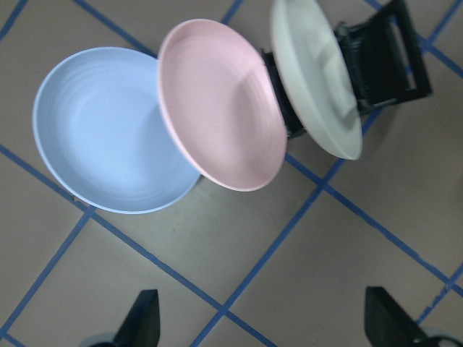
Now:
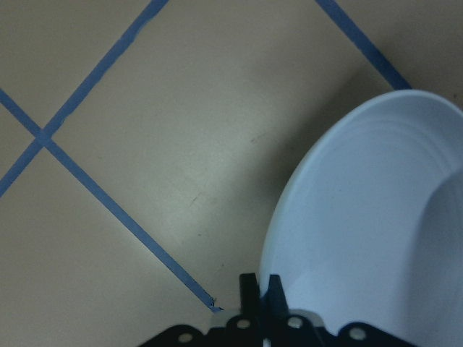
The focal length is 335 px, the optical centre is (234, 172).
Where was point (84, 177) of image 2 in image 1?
out of view
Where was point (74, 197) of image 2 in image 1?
out of view
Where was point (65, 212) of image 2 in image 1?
out of view
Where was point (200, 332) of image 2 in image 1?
on the gripper
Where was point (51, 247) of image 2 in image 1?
out of view
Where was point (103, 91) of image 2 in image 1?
out of view
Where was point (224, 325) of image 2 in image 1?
on the gripper
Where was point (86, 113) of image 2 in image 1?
out of view
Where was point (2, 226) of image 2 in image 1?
out of view
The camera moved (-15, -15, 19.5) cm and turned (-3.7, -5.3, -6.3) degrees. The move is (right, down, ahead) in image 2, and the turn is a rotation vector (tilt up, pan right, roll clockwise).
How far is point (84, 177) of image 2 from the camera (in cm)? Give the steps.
Match in image 1: out of view, so can't triangulate
Depth by eye ≈ 27.9 cm
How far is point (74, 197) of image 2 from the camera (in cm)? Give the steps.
Match in image 1: out of view, so can't triangulate
Depth by eye ≈ 28.3 cm
